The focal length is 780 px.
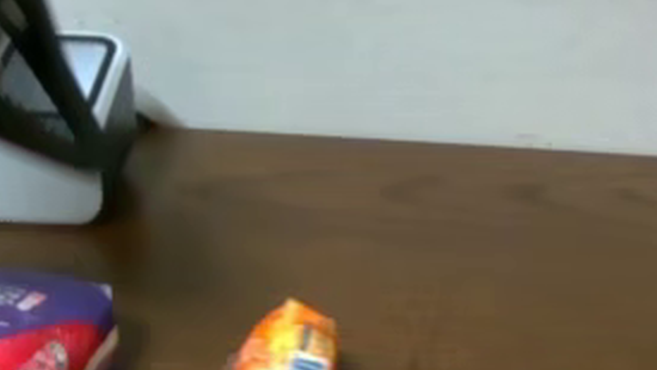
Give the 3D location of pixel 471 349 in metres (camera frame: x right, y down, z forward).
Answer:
(0.073, 0.083, 0.382)

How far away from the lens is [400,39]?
581mm

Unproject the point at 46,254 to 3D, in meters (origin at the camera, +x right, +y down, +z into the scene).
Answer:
(-0.165, 0.042, 0.464)

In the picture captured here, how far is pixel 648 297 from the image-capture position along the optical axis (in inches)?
16.75

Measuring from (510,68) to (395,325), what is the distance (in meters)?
0.262

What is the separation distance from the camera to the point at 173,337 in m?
0.393

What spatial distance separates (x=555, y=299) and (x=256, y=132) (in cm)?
29.1

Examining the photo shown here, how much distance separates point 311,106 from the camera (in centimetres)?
61.0

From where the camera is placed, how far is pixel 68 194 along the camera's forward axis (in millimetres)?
474

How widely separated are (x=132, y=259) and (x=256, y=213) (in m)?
0.088

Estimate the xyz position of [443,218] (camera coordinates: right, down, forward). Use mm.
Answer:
(76, 22, 508)

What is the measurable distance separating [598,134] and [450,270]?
0.222 m

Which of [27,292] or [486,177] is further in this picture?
[486,177]

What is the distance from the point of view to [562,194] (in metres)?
0.539

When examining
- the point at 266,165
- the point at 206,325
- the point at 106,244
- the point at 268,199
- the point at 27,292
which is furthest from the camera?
the point at 266,165

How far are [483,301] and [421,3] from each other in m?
0.244

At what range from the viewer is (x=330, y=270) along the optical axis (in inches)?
17.68

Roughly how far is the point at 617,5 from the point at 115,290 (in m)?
0.393

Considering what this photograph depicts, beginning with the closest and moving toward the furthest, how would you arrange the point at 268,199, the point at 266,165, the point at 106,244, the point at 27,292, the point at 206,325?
the point at 27,292
the point at 206,325
the point at 106,244
the point at 268,199
the point at 266,165

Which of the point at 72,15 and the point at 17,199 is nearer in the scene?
the point at 17,199

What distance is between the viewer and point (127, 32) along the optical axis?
1.956 feet

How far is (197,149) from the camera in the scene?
0.600 meters

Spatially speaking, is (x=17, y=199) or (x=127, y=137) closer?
(x=17, y=199)
